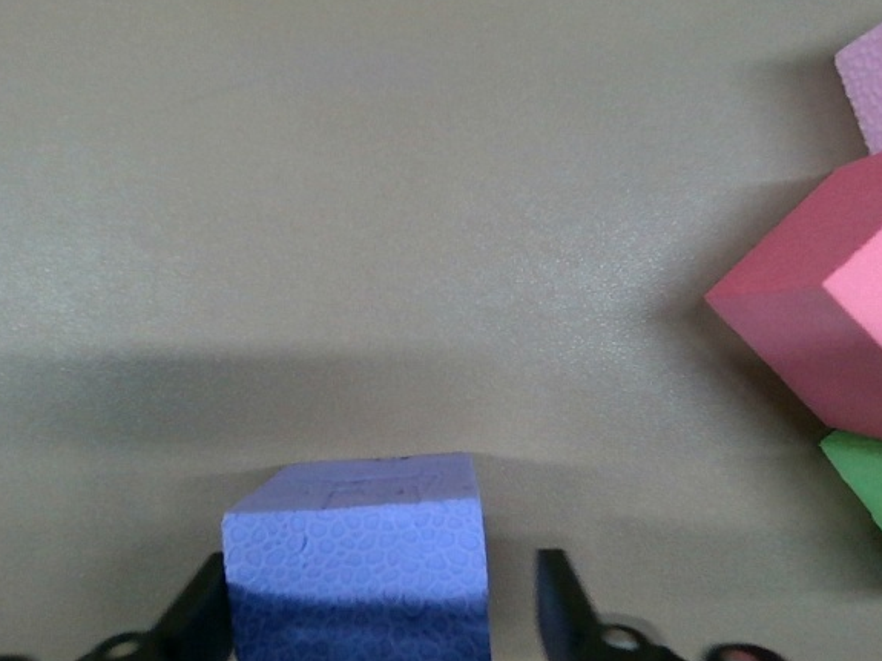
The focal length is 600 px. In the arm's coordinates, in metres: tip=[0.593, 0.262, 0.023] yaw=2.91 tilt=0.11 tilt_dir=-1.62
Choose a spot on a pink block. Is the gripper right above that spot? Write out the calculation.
Pink block: at (818, 298)
Spot straight below the gripper: (389, 566)
Offset right in the picture ≈ 0.105 m
Offset up in the picture ≈ 0.071 m
Picture right, in the arm's axes = (cos(yaw), sin(yaw)) = (cos(2.91), sin(2.91)) = (-0.973, 0.230)
Picture up, in the arm's axes = (-sin(yaw), cos(yaw)) = (-0.230, -0.973)
Move = offset right × picture right + offset up × picture up = 0.105 × (-0.973, 0.230) + 0.071 × (-0.230, -0.973) = (-0.118, -0.045) m
Goal = tip + move = (0.593, 0.262) + (-0.118, -0.045) = (0.475, 0.217) m
Length of the move = √((-0.118)² + (-0.045)²) = 0.126 m
Lined up (within 0.02 m)? 0.126 ≥ 0.02, so no
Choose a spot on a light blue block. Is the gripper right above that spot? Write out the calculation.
Light blue block: at (355, 559)
Spot straight below the gripper: (389, 566)
Offset right in the picture ≈ -0.005 m
Offset up in the picture ≈ 0.014 m
Picture right, in the arm's axes = (cos(yaw), sin(yaw)) = (cos(2.91), sin(2.91)) = (-0.973, 0.230)
Picture up, in the arm's axes = (-sin(yaw), cos(yaw)) = (-0.230, -0.973)
Move = offset right × picture right + offset up × picture up = -0.005 × (-0.973, 0.230) + 0.014 × (-0.230, -0.973) = (0.002, -0.015) m
Goal = tip + move = (0.593, 0.262) + (0.002, -0.015) = (0.595, 0.247) m
Length of the move = √(0.002² + (-0.015)²) = 0.015 m
Lined up (within 0.02 m)? 0.015 < 0.02, so yes
